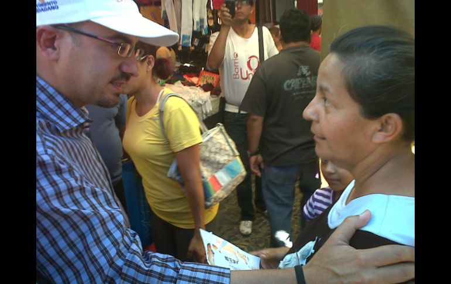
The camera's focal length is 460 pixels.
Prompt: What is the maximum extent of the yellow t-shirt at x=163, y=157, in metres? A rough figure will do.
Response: 0.59m

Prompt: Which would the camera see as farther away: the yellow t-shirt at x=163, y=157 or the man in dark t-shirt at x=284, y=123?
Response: the man in dark t-shirt

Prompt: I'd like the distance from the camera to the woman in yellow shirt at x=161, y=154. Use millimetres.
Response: 1963mm

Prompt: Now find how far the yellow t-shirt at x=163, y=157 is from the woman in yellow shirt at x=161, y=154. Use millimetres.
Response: 14mm

